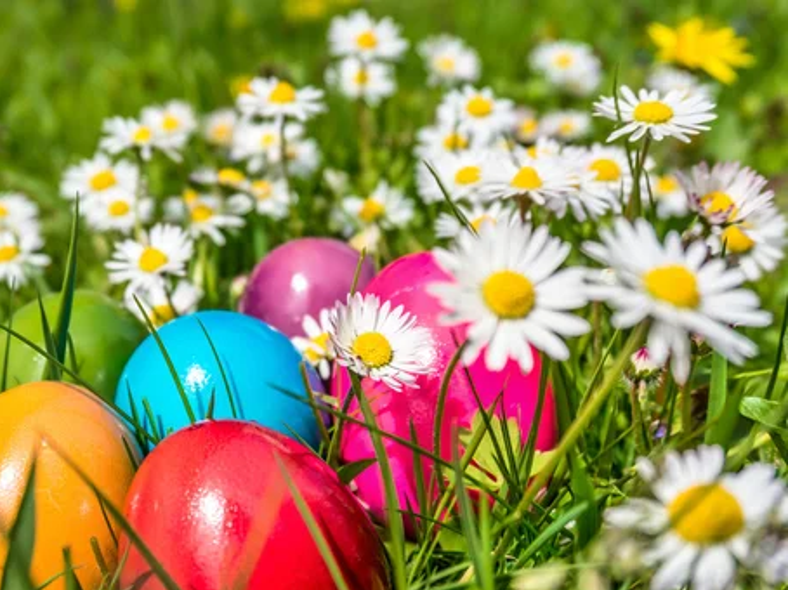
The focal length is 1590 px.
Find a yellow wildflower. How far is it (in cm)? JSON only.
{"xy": [702, 47], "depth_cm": 49.3}
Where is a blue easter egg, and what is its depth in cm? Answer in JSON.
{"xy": [219, 372], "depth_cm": 33.2}
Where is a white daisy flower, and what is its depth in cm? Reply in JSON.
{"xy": [674, 294], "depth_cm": 24.5}
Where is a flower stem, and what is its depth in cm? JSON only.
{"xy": [393, 523], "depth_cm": 27.5}
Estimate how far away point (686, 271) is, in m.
0.25
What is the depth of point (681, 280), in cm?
24.6
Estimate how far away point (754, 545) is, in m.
0.24
